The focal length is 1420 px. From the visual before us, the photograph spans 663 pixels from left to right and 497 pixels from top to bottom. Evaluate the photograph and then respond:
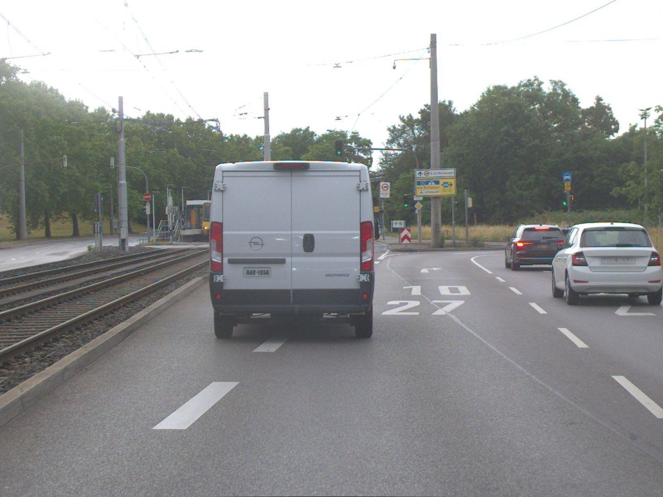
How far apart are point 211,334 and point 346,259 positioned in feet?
6.37

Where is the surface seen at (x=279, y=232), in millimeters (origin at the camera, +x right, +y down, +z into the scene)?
(-616, -179, 16606)

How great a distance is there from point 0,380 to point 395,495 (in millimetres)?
5148

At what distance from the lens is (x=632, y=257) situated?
23989 millimetres

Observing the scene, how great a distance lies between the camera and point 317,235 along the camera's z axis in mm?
16595

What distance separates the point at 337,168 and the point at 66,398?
6.06 m

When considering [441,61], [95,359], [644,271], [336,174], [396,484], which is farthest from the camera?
[441,61]

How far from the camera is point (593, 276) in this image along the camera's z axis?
24139 millimetres

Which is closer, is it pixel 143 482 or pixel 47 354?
pixel 143 482

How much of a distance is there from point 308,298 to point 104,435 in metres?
7.37

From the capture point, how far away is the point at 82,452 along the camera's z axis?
8762 mm

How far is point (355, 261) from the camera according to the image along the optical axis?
16.6m

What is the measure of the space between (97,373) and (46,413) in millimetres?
2620

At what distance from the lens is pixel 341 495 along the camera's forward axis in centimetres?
753

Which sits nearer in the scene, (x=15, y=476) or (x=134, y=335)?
(x=15, y=476)

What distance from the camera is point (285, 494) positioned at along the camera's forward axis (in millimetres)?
7488

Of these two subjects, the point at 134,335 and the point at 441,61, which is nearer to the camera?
the point at 134,335

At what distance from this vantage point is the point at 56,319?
21.4 m

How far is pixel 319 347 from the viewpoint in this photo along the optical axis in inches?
614

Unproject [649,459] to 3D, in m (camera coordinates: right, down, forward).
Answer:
(1.92, 1.27, 8.61)

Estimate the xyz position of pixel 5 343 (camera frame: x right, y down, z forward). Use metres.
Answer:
(-4.00, 1.15, 17.37)

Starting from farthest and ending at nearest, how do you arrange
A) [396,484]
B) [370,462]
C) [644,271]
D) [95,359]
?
[644,271] → [95,359] → [370,462] → [396,484]

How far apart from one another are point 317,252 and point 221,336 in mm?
1566
